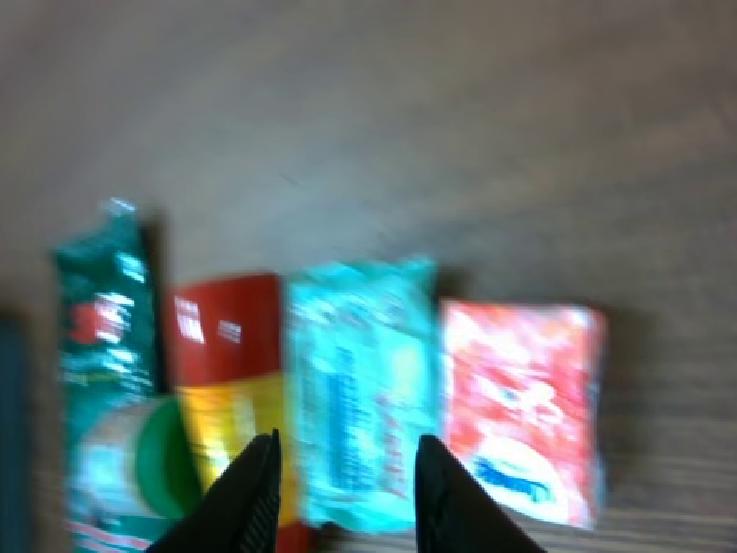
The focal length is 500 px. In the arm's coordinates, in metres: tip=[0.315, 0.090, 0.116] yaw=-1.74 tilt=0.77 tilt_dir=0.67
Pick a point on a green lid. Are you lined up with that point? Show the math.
Green lid: at (169, 484)
Spot straight below the gripper: (513, 388)
Error right in the picture: about -0.156 m
Error up in the picture: about -0.059 m
Picture right, in the arm's axes = (cos(yaw), sin(yaw)) = (cos(-1.74), sin(-1.74)) = (-0.168, -0.986)
Picture up, in the arm's axes = (-sin(yaw), cos(yaw)) = (0.986, -0.168)
Move = error right * picture right + error up * picture up = -0.156 * (-0.168, -0.986) + (-0.059) * (0.986, -0.168) = (-0.032, 0.164) m
New position = tip + move = (0.315, 0.090) + (-0.032, 0.164) = (0.283, 0.254) m
Length of the move = sqrt((-0.032)^2 + 0.164^2) = 0.167 m
Lined up (within 0.02 m)? 0.167 >= 0.02, so no
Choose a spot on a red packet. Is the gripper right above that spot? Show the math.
Red packet: at (521, 347)
Spot straight below the gripper: (513, 388)
Error right in the picture: about 0.004 m
Error up in the picture: about 0.014 m
Picture right, in the arm's axes = (cos(yaw), sin(yaw)) = (cos(-1.74), sin(-1.74)) = (-0.168, -0.986)
Picture up, in the arm's axes = (-sin(yaw), cos(yaw)) = (0.986, -0.168)
Move = error right * picture right + error up * picture up = 0.004 * (-0.168, -0.986) + 0.014 * (0.986, -0.168) = (0.013, -0.006) m
New position = tip + move = (0.315, 0.090) + (0.013, -0.006) = (0.328, 0.084) m
Length of the move = sqrt(0.013^2 + (-0.006)^2) = 0.014 m
Lined up (within 0.02 m)? 0.014 < 0.02, so yes
